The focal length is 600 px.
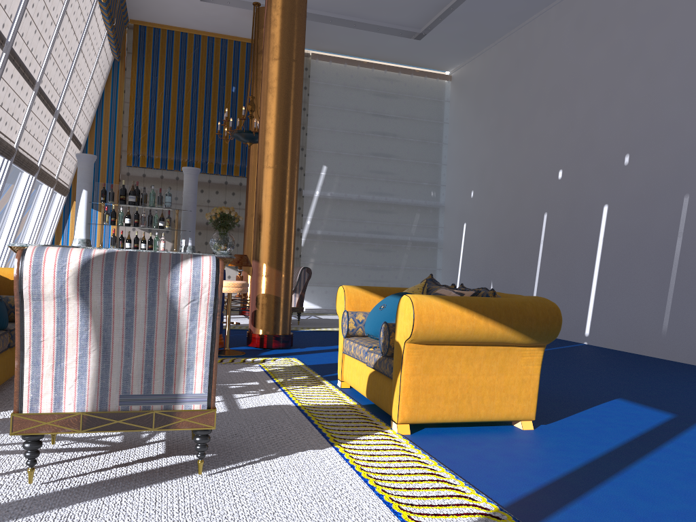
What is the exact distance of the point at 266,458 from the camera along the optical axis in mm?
2965

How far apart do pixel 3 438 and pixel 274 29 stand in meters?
5.43

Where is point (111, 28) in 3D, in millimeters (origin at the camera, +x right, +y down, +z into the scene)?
(-4361, -4185, 10547)

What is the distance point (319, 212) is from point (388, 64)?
13.0 feet

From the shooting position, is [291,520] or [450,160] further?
[450,160]

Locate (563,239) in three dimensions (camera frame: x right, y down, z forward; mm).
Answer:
(3372, -464, 10057)

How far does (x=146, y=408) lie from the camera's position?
2537 millimetres

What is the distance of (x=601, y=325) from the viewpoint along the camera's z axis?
29.8 feet

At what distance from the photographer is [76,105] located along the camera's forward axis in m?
10.4

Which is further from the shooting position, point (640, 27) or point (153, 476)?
point (640, 27)

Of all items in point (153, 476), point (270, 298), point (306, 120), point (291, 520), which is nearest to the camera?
point (291, 520)

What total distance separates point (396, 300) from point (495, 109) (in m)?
9.14

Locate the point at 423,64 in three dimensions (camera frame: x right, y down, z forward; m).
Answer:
(1.46, -4.73, 14.02)

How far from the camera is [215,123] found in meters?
12.8

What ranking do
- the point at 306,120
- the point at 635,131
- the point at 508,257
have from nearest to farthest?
1. the point at 635,131
2. the point at 508,257
3. the point at 306,120

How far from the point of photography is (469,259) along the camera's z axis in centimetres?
1314

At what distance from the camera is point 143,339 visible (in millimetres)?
2492

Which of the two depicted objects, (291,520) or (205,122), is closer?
(291,520)

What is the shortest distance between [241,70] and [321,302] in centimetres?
532

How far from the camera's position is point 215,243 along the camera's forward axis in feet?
22.3

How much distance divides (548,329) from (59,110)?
8.53 m

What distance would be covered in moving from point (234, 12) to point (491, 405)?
10355 mm

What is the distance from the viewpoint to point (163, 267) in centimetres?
244
